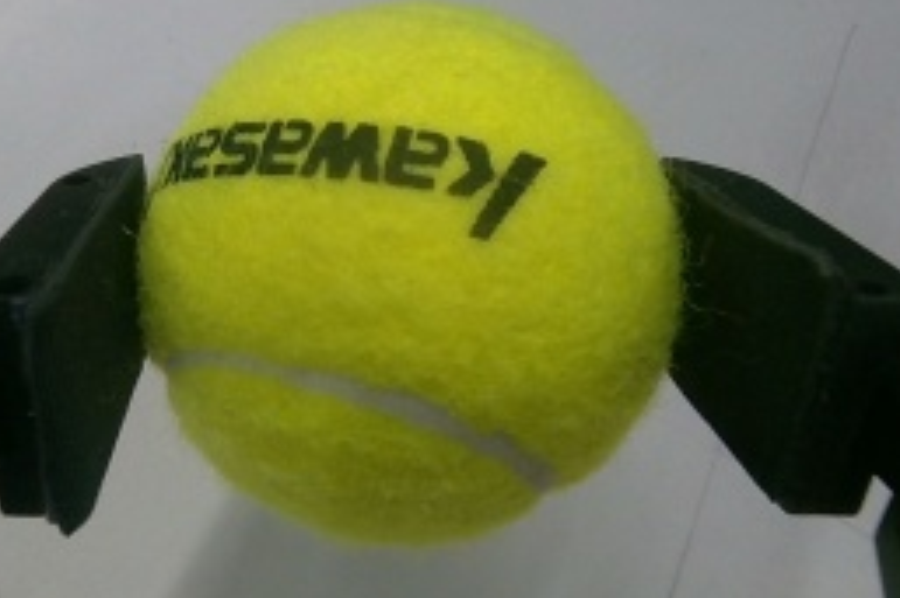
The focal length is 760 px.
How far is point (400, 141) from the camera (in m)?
0.080
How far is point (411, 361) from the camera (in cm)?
7.8
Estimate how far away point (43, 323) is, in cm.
7.4
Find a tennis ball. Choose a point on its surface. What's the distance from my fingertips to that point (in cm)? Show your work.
Where the fingertips would meet: at (382, 243), depth ~ 10.8 cm
Tennis ball: at (407, 243), depth ~ 7.7 cm
Ahead = object depth - fingertip depth = 7.7 - 10.8 = -3.1 cm
Right of the fingertips ~ 0.1 cm
Down from the fingertips ~ 0.1 cm
Straight-line distance = sqrt(ahead**2 + right**2 + down**2) = sqrt((-3.1)**2 + 0.1**2 + 0.1**2) = 3.1 cm
